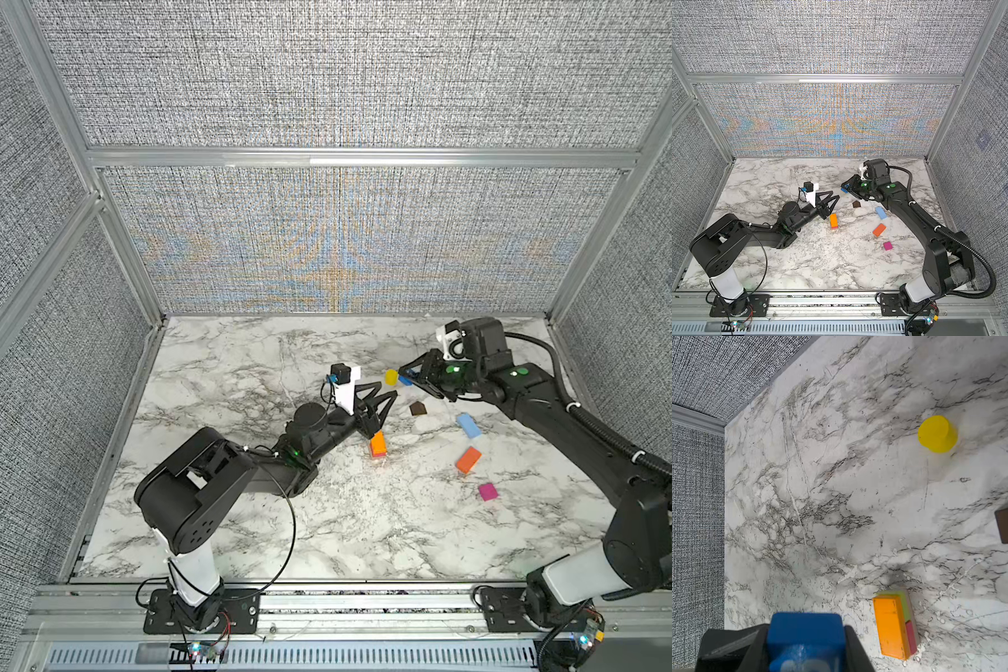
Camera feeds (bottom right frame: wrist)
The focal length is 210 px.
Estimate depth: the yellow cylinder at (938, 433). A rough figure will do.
around 0.21 m
